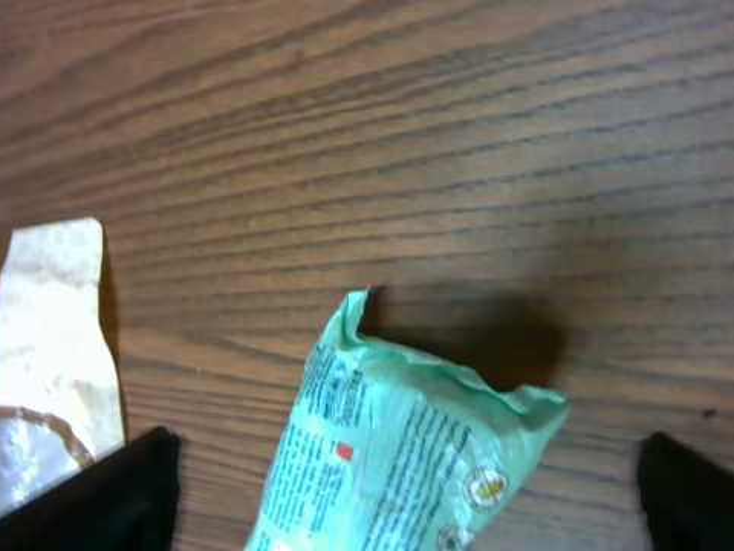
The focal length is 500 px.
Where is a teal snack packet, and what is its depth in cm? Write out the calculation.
Position in the image: (412, 449)
Opposite edges: (290, 412), (491, 519)
Apparent span = √((491 - 290)² + (519 - 412)²) = 228 px
Actual span ≈ 6.5 cm
Distance = focal length · actual span / apparent span = 500 · 6.5 / 228 = 14.3 cm
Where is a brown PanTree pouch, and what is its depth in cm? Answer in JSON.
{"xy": [31, 426], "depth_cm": 19.6}
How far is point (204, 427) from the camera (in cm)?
19.4
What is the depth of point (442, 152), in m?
0.160
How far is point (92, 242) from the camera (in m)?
0.200
